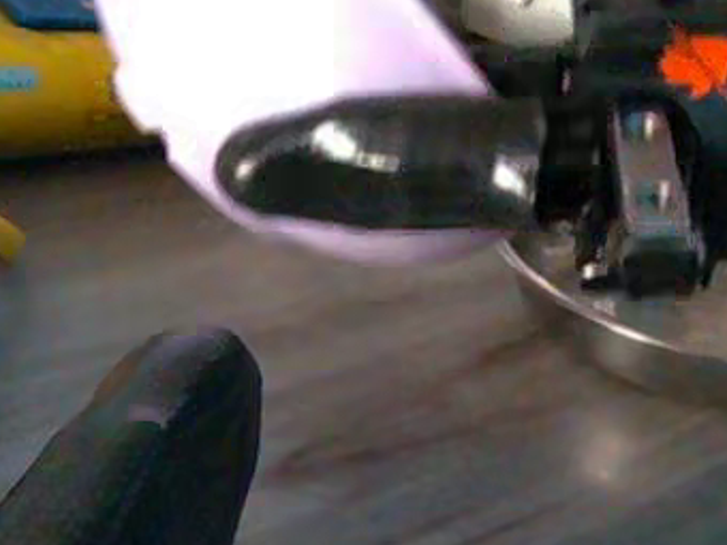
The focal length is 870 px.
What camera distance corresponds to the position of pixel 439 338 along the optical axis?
0.285m

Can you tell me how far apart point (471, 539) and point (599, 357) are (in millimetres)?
86

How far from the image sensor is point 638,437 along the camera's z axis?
24.1 centimetres

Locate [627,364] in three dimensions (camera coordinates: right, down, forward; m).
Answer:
(0.080, 0.028, 0.254)

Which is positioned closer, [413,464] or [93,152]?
[413,464]

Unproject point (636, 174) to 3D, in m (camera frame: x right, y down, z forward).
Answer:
(0.046, -0.016, 0.142)

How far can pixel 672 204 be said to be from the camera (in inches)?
5.42

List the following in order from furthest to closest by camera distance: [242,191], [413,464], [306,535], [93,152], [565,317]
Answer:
[93,152] > [565,317] > [413,464] > [306,535] > [242,191]

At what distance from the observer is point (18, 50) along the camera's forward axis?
362 millimetres

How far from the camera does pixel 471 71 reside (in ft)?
0.531

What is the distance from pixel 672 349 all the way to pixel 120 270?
0.190 meters

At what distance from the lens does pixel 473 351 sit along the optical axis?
0.278m

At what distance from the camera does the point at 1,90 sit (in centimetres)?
35.3

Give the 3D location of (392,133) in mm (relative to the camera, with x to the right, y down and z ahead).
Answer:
(5, -24, 155)

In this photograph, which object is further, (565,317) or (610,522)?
(565,317)

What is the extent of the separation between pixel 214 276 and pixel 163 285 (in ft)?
0.059

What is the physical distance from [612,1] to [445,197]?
5.1cm

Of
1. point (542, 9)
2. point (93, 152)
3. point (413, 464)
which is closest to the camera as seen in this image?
point (413, 464)

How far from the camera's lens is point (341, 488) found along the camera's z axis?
0.216 meters

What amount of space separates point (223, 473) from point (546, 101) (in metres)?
0.100

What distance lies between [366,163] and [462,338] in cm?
14.0

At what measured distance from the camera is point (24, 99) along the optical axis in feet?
1.173

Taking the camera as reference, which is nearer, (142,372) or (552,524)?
(142,372)
